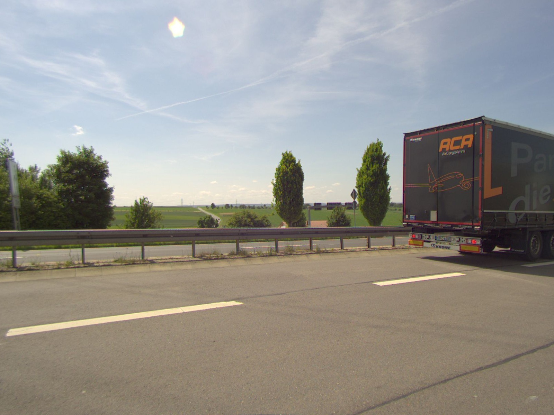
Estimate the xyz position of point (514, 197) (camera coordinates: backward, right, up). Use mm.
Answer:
(-10309, 7013, 284)

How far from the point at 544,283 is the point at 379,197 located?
28298 millimetres

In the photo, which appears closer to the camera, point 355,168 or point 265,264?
point 265,264

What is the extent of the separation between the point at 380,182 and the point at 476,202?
25.9 metres

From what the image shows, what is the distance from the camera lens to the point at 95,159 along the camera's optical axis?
119 ft

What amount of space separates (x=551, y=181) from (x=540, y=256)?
7.85 feet

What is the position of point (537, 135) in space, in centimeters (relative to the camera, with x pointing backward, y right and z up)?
(-1119, 834, 222)

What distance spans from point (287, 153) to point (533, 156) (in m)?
21.6

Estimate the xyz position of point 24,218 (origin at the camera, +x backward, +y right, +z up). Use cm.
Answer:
(-2934, -2218, -89)

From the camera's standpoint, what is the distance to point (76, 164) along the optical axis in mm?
35714

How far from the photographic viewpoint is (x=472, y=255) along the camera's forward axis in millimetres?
11267

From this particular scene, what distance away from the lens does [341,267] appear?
27.8 ft

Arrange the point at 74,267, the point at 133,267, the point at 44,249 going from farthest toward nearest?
1. the point at 44,249
2. the point at 133,267
3. the point at 74,267

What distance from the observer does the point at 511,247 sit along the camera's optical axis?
1099 centimetres

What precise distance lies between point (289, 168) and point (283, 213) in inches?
157

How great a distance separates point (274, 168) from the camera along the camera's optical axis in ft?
101

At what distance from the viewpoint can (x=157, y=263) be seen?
26.2 ft

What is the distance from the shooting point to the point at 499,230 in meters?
11.1

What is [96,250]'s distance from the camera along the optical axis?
40.7 ft

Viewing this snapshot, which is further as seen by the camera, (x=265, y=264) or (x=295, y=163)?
(x=295, y=163)

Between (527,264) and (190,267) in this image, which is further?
(527,264)

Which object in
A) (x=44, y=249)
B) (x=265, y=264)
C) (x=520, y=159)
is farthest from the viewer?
(x=44, y=249)

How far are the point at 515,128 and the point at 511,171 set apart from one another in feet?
4.14
